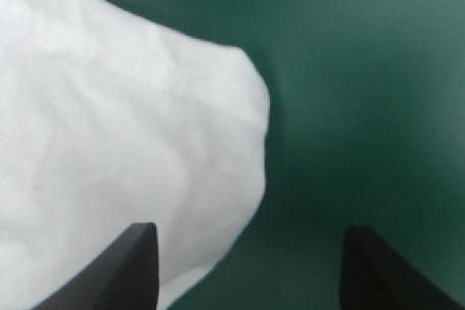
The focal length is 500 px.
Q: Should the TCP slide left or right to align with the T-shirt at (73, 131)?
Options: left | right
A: left
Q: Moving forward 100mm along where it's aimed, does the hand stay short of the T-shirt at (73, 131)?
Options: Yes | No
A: No
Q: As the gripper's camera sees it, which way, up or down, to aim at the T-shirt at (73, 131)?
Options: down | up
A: up
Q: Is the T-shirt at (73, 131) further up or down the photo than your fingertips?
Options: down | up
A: up
